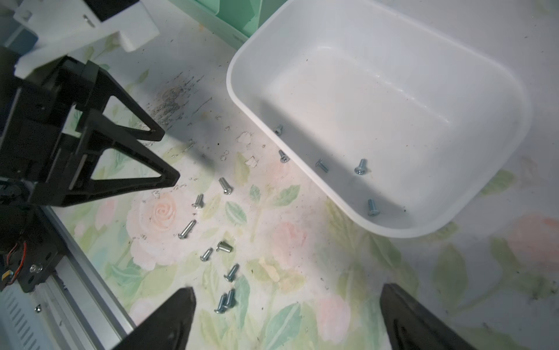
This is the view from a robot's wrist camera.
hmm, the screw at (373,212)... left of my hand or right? Right
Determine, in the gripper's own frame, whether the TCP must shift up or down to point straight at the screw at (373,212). Down
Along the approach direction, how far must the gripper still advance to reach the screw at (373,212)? About 110 millimetres
